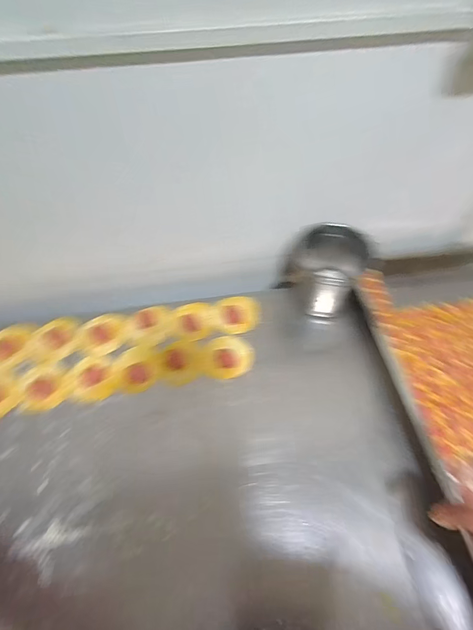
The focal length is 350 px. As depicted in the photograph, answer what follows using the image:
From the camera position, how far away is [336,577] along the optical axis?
46.1cm

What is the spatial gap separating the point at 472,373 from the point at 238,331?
40.5 centimetres

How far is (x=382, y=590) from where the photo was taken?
449 mm

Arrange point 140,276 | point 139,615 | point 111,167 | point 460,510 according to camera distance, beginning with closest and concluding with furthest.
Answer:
point 460,510 < point 139,615 < point 111,167 < point 140,276

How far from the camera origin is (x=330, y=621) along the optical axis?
17.09 inches

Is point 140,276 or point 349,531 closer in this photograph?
point 349,531

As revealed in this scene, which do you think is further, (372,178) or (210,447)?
(372,178)

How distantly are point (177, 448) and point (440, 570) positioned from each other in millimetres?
394

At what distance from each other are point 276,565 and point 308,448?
16.1 centimetres

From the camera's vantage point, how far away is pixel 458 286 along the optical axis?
0.800 m

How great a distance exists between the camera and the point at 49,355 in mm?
621

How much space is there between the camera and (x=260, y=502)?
51.3cm

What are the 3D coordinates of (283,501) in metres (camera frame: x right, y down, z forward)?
(0.070, 0.275, 0.514)

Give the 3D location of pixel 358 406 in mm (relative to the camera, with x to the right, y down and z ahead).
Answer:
(199, 150, 566)

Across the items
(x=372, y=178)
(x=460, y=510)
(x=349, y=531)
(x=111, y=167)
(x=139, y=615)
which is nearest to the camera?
(x=460, y=510)

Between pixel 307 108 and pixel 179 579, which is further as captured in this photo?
pixel 307 108

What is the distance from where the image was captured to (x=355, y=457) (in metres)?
0.535

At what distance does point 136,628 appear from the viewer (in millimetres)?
425

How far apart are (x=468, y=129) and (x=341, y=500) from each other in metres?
0.685

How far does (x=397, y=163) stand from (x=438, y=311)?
0.333 metres

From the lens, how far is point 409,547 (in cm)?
47.3

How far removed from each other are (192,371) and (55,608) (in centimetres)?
35.3

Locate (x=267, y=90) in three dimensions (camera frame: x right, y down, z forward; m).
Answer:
(0.070, -0.505, 0.785)
